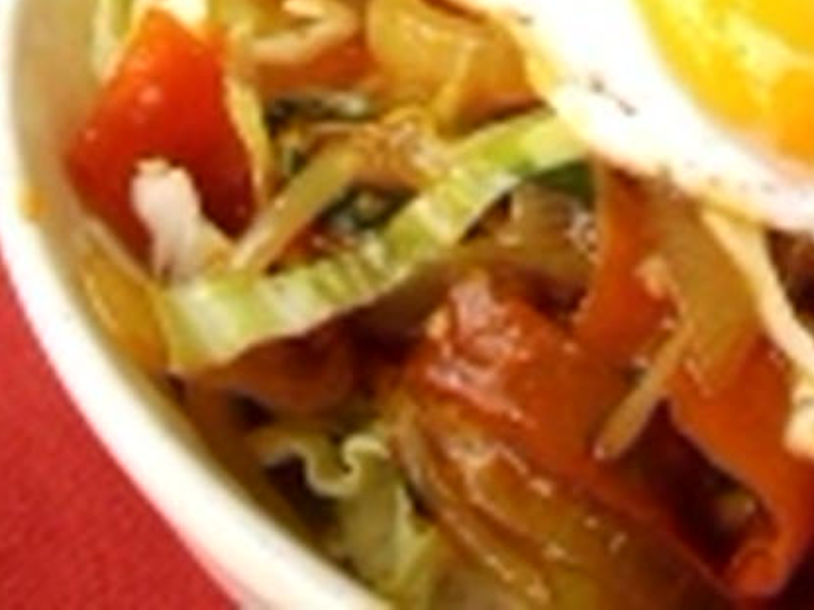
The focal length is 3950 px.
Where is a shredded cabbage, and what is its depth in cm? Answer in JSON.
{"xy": [367, 261], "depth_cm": 32.6}
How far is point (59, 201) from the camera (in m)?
0.34
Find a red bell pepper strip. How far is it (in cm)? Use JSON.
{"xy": [709, 410], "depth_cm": 31.4}
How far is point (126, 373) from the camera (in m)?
0.32
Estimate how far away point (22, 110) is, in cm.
34.3
